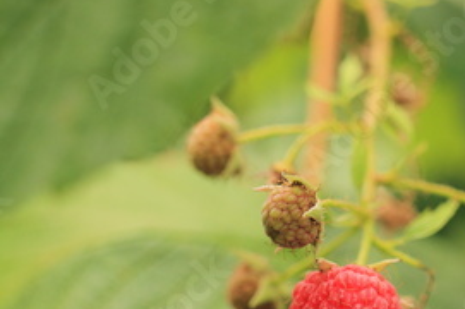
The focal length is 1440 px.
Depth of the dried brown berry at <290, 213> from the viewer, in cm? Around 23.8 cm.
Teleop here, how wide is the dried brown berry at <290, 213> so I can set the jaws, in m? Around 0.009 m.
